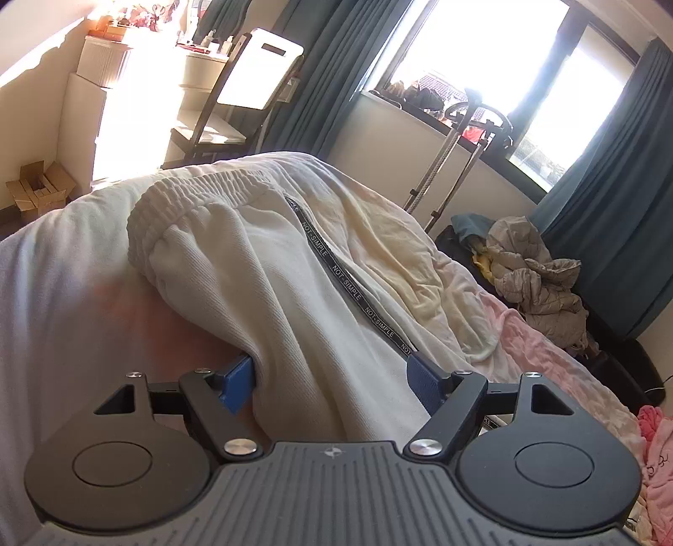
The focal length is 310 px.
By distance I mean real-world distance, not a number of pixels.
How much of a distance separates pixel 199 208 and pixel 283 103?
1747mm

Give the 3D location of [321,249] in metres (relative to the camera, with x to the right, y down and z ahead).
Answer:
(-0.010, -0.030, 0.304)

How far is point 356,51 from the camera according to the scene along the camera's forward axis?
4.535 feet

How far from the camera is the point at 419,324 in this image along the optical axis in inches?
15.95

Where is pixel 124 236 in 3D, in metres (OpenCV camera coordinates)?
(-0.190, -0.040, 0.241)

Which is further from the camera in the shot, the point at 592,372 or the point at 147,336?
the point at 592,372

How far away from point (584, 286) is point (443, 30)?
68.90 inches

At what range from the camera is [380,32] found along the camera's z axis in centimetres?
129.4

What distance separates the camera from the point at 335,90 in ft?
5.001

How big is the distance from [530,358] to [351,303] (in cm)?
44.6

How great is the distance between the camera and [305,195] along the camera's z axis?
47.6 centimetres

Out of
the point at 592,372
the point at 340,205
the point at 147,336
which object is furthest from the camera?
the point at 592,372

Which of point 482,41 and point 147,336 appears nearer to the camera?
point 147,336

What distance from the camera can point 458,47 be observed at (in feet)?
4.590

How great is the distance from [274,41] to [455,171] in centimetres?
114.1

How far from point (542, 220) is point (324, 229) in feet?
4.807

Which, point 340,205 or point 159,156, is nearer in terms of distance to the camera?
point 340,205

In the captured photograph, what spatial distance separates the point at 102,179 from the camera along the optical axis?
83.7 cm

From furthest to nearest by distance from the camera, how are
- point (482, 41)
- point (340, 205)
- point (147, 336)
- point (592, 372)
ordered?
point (482, 41) > point (592, 372) > point (340, 205) > point (147, 336)

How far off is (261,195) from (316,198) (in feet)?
0.715

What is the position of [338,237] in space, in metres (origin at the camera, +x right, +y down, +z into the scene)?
(0.008, -0.062, 0.454)

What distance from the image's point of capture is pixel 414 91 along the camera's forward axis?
5.394ft

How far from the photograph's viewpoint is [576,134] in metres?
1.281
